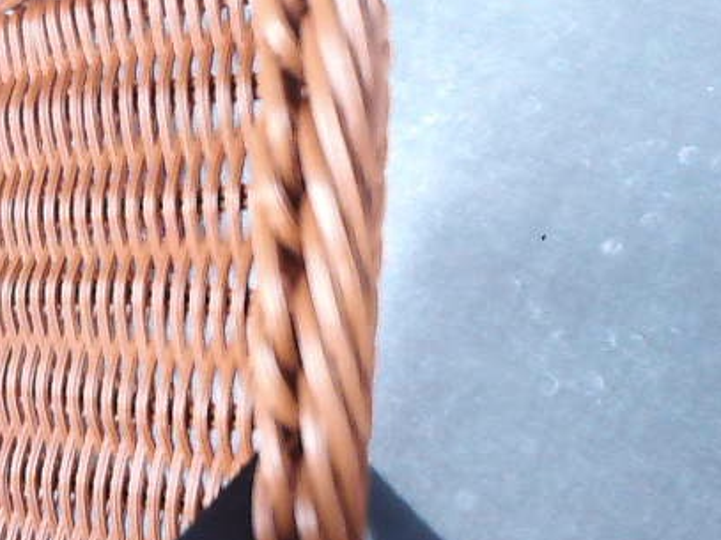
Query: What is the direct line distance between the brown wicker basket at 312,239 and the spot at pixel 560,484 in millimetres?
Result: 371
Query: How far is the brown wicker basket at 312,239 from where the picture was taken in millimetres?
Result: 93
Query: the depth at the spot at pixel 279,539 in millimetres?
Result: 91
Query: Check if the spot at pixel 558,278 is closer to camera than the spot at pixel 20,498. (yes/no)
Result: no
Query: Not the pixel distance, the real one: how far is the spot at pixel 279,539 from the spot at pixel 229,169 in millimetres?
Result: 112
Query: How far away does the spot at pixel 229,169 sit from the point where this was shot in millimetres?
Result: 186
Query: The spot at pixel 560,484 is less than 200 mm from camera, true? (yes/no)
Result: no
